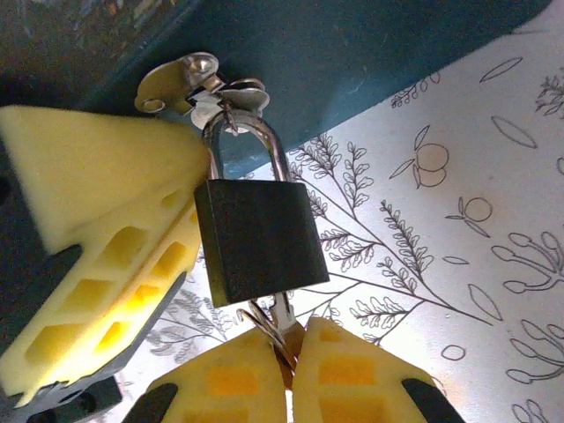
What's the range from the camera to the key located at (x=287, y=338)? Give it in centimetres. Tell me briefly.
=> About 7.9 centimeters.
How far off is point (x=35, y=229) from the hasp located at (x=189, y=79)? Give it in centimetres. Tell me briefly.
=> approx 4.0 centimeters
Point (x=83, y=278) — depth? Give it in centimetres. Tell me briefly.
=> Maybe 6.3 centimeters.
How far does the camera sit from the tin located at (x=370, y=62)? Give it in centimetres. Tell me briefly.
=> It's about 9.0 centimeters away.
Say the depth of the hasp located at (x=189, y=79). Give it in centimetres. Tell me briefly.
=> Looks like 7.1 centimeters.
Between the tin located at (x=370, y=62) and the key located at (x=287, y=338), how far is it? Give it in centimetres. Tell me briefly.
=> Roughly 7.3 centimeters in a straight line.
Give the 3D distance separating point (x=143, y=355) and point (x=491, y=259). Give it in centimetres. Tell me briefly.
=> I'd say 16.4 centimeters.
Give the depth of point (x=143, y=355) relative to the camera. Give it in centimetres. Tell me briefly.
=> About 17.4 centimeters from the camera.
